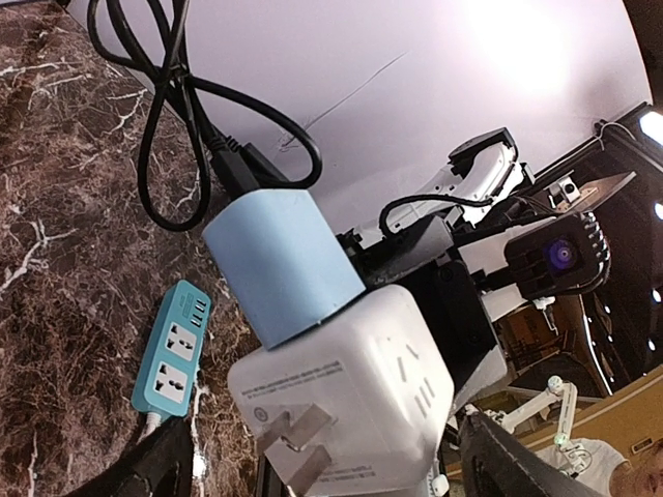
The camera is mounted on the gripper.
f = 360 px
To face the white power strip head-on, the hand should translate 0.7 centimeters right and 1.7 centimeters up.
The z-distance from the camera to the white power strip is 8.8 centimeters.
